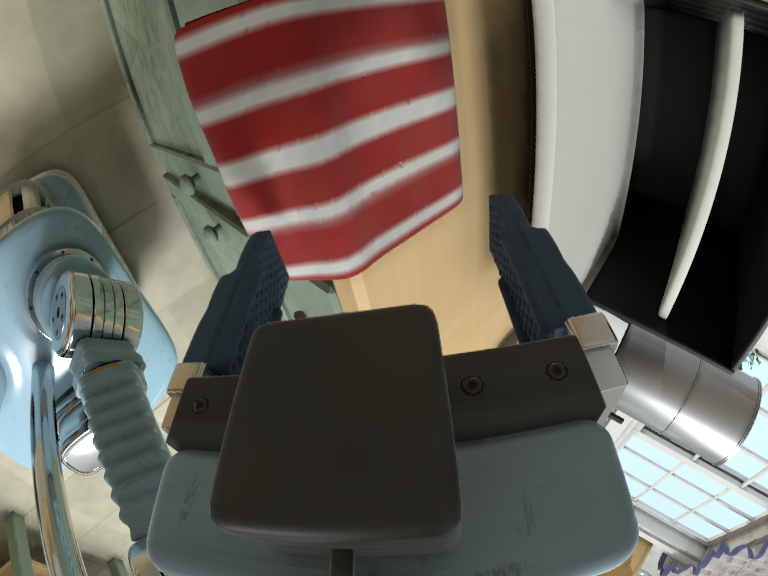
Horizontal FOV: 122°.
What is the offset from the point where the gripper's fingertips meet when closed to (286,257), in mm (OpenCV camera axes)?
(-54, 5, 42)

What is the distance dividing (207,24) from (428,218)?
6.71 inches

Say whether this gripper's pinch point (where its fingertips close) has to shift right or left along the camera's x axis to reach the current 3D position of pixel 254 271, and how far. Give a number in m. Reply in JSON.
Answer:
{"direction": "left", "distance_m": 0.048}

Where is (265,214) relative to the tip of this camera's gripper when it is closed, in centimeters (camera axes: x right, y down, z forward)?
(-6.1, -1.6, 2.3)

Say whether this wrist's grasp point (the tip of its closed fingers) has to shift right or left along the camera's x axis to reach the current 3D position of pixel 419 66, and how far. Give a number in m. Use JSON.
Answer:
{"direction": "right", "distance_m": 0.021}

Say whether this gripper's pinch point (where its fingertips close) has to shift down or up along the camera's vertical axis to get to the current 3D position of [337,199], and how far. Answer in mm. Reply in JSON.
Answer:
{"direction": "up", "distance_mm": 22}

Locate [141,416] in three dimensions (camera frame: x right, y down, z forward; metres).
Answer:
(-0.242, 0.128, 0.289)

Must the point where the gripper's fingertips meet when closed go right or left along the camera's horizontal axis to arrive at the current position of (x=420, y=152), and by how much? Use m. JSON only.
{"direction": "right", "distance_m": 0.023}

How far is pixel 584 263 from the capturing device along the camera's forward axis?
1.121ft

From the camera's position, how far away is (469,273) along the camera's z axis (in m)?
0.326

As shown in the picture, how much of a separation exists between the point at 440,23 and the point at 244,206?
0.152 meters

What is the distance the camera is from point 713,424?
16.59 inches

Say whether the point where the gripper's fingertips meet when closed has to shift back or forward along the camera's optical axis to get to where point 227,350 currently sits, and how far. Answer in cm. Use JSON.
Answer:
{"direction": "back", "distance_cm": 5.5}

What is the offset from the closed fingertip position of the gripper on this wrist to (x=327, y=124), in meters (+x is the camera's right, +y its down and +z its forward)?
(-0.025, -0.053, -0.003)

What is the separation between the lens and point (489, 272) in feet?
1.169

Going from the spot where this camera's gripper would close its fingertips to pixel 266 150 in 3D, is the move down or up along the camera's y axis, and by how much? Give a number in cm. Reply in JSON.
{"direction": "up", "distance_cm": 4.2}

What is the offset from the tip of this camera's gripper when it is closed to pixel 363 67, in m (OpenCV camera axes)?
(-0.009, -0.086, -0.003)

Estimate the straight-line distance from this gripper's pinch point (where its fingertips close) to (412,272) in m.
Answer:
0.108

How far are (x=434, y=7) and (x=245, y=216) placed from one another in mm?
158

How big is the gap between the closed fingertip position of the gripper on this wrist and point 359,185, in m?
0.043
